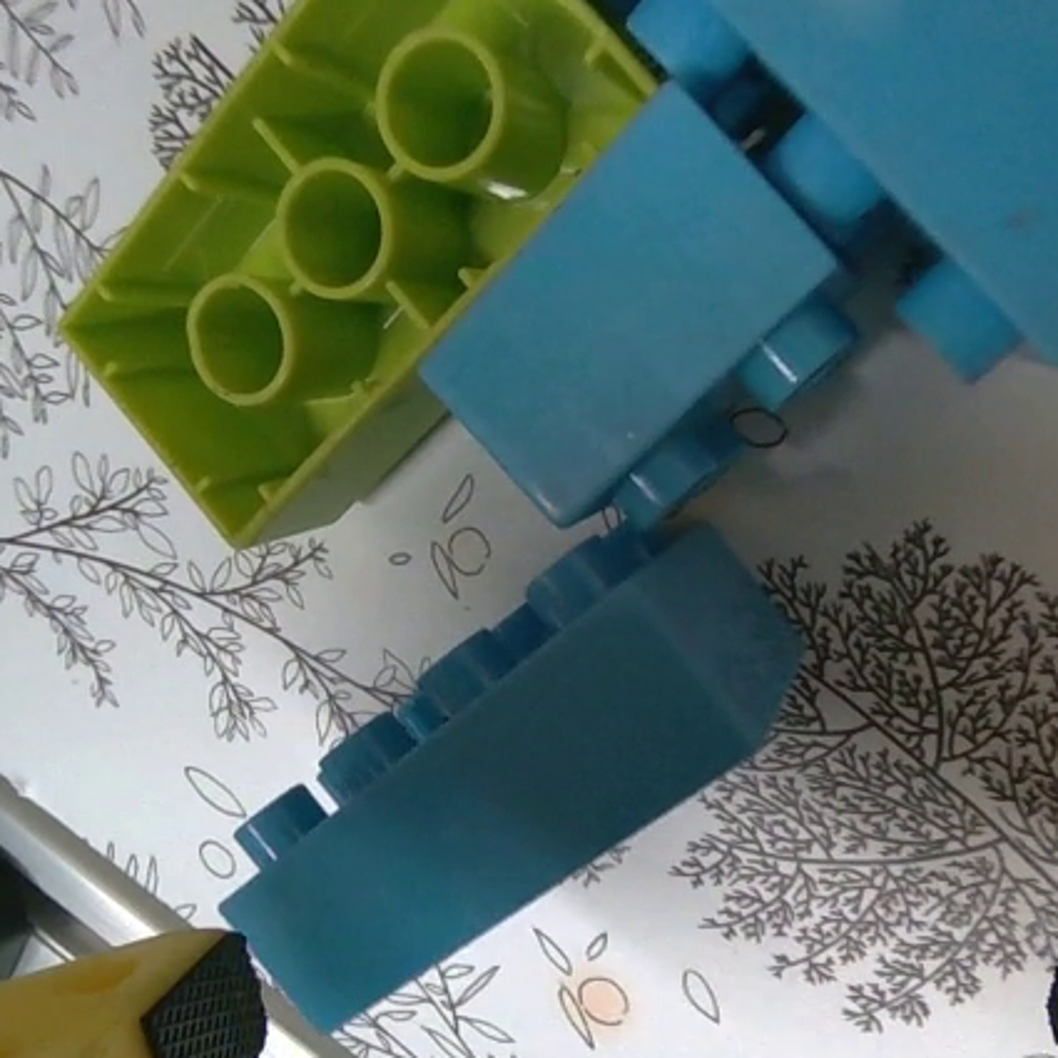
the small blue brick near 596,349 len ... 3.1 cm
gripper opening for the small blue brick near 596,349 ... 1.9 cm
